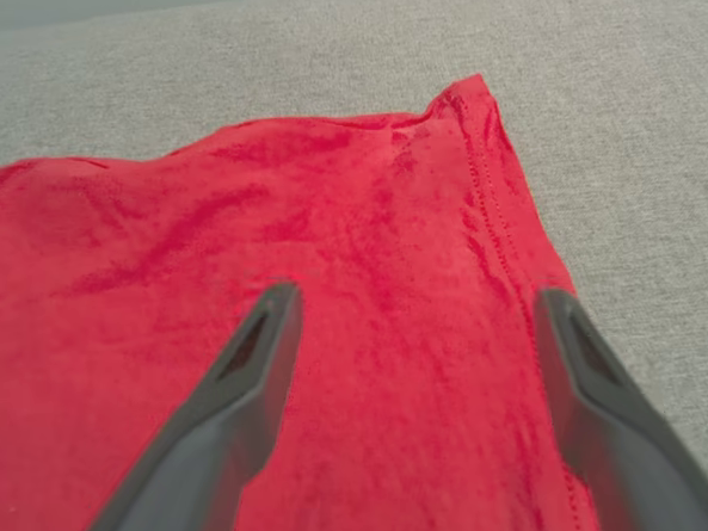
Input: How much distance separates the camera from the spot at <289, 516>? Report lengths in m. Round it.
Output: Looks like 0.14 m.
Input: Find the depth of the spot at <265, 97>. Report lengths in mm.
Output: Its depth is about 248 mm.
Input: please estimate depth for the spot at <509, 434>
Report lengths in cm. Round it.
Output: That's 15 cm.
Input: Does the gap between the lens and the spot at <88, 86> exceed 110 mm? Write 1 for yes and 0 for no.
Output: 1
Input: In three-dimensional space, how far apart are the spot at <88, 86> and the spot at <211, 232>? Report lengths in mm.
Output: About 122 mm apart.
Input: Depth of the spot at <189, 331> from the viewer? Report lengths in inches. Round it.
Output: Its depth is about 7 in.
